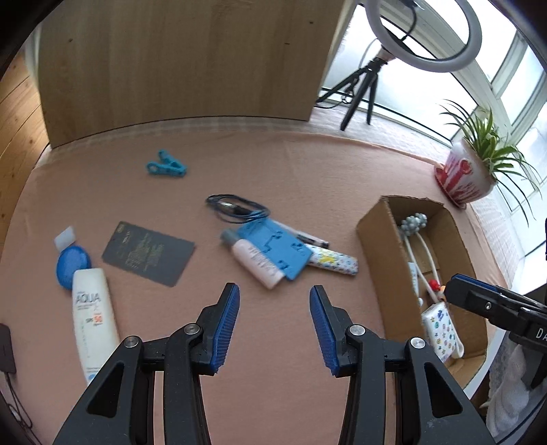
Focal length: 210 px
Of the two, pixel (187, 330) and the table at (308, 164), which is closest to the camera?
Pixel (187, 330).

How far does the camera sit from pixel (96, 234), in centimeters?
Somewhere near 17.7 cm.

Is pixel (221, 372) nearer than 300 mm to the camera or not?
Yes

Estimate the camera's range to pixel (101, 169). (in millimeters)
Maybe 218 mm.

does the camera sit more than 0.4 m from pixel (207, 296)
No

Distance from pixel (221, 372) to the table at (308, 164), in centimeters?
I get 29.0 cm.

